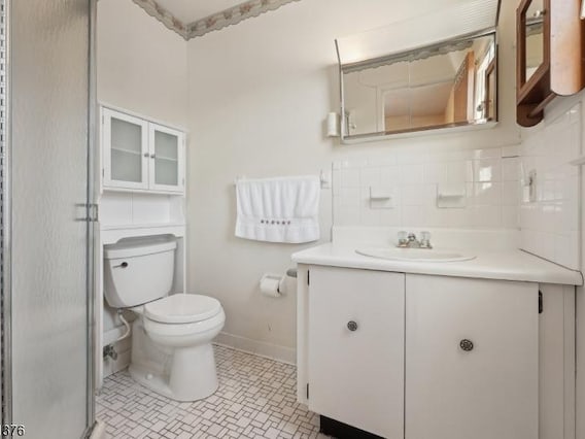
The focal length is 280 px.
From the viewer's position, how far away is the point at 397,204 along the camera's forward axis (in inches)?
57.9

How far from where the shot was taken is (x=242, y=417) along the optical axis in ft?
4.27

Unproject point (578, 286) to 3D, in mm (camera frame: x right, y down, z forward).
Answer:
(828, 195, 795)

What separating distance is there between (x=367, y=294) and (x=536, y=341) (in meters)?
0.50

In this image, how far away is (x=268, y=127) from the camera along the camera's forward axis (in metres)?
1.84

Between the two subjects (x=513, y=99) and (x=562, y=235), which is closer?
(x=562, y=235)

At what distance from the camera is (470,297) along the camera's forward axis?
89cm

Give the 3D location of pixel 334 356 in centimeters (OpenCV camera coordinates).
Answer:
(17, 54, 110)

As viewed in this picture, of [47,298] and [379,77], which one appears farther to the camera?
[379,77]

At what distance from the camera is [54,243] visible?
0.78 m

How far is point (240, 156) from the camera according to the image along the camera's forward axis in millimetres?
1944

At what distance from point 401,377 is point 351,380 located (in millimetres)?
190

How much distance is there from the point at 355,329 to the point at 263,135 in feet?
4.35

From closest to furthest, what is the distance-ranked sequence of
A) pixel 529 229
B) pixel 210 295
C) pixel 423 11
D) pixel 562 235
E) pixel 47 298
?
pixel 47 298 < pixel 562 235 < pixel 529 229 < pixel 423 11 < pixel 210 295

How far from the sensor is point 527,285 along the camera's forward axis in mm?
824

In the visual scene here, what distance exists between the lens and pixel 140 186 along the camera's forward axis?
5.59 feet

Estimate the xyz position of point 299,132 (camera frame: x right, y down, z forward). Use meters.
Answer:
(0.04, -0.54, 1.74)

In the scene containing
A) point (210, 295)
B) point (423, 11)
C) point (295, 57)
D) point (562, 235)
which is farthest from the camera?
point (210, 295)

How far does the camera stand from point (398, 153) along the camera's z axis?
1480 mm

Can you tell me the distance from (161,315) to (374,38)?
176 centimetres

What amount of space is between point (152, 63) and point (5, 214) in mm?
1774

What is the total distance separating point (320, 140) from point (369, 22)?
0.68m
